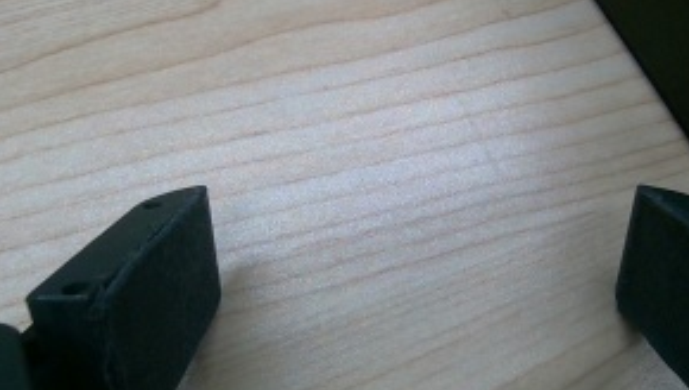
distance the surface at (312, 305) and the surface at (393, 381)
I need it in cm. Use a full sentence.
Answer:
The estimated distance from the surface at (393, 381) to the surface at (312, 305) is 2.1 centimeters.
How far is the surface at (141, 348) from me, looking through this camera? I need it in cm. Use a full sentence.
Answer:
The distance between the lens and the surface at (141, 348) is 6.8 centimeters.
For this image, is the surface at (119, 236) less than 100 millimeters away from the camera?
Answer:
Yes
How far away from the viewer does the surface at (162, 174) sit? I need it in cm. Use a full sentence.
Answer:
From the lens, the surface at (162, 174) is about 11.6 centimeters away.
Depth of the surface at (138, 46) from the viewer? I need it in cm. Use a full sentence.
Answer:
Relative to the camera, the surface at (138, 46) sits at a depth of 13.4 centimeters.
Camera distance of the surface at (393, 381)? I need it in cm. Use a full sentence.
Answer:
In this image, the depth of the surface at (393, 381) is roughly 9.2 centimeters.
